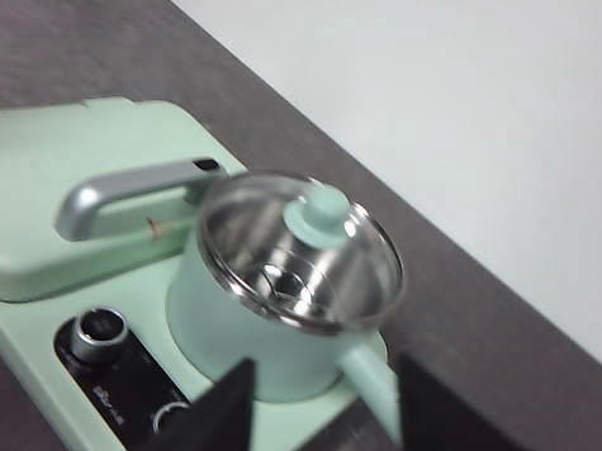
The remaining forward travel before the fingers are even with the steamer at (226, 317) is 21.8 cm.
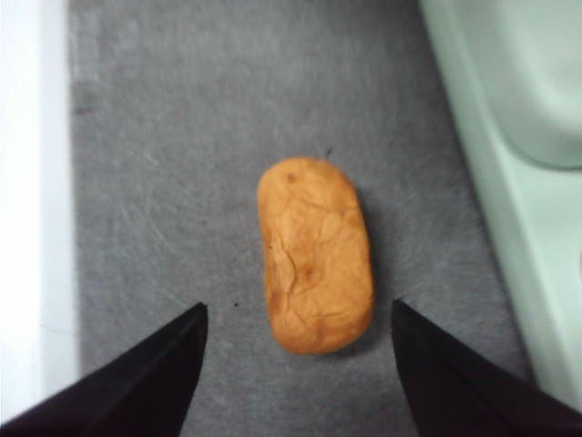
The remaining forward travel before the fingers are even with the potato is 5.2 cm.
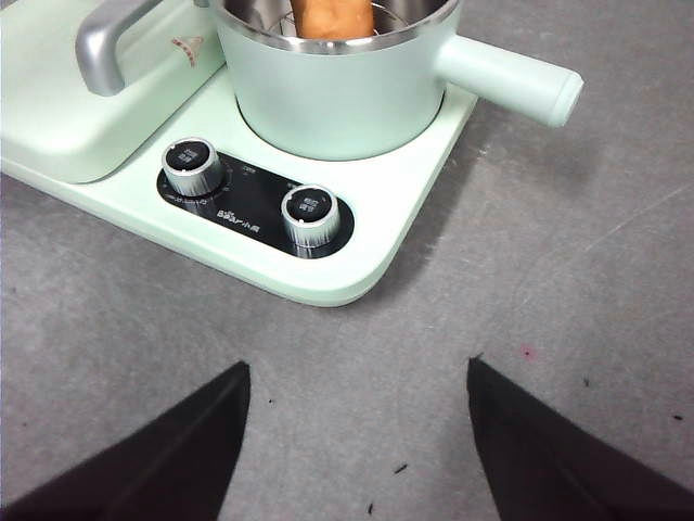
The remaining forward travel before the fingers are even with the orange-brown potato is 21.7 cm.
